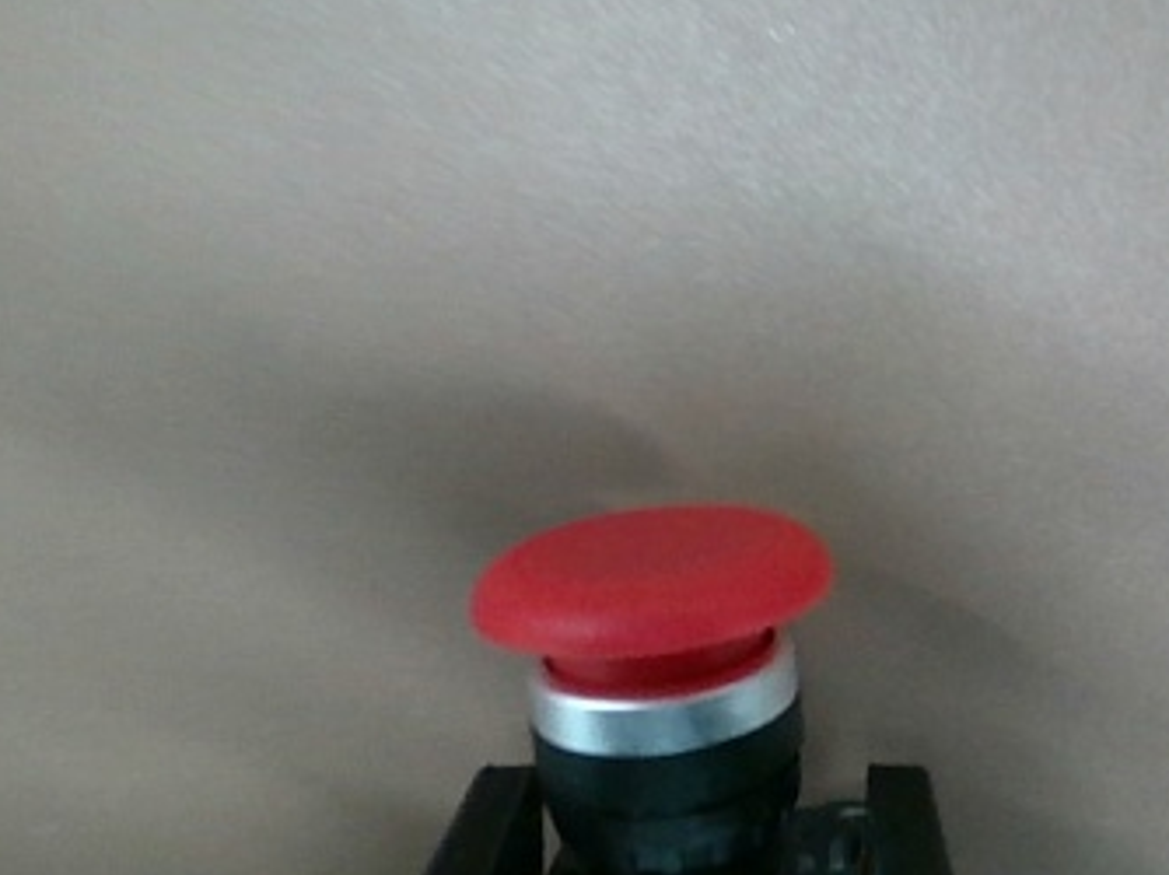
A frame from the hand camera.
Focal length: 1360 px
The width across the red-capped button works out to 38 mm.
